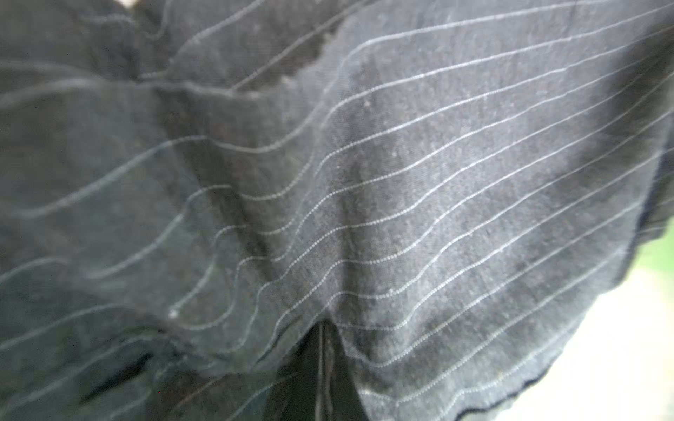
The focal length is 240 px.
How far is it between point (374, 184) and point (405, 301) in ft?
0.166

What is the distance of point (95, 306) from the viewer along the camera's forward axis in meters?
0.062

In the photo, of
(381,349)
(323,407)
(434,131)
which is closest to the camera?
(323,407)

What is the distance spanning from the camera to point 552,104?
0.103 meters

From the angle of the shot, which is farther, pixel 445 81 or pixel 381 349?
pixel 381 349

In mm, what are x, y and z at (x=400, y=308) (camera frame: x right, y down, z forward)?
(32, 41, 98)

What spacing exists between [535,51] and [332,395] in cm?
13.3

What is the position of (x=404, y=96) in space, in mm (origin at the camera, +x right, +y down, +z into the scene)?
(25, -32, 74)

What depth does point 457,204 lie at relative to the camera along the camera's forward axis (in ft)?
0.305

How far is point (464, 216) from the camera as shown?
95 mm

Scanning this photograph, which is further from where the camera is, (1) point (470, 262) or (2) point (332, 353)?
(1) point (470, 262)

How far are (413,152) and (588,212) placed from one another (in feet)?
0.328

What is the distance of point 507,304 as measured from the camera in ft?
0.329

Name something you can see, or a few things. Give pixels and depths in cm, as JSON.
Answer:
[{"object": "cloth", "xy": [401, 182], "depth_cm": 8.1}]

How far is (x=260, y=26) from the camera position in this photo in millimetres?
65

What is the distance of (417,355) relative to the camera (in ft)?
0.347

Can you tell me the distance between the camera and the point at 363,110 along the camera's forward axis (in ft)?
0.235

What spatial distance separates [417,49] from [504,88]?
0.046 meters
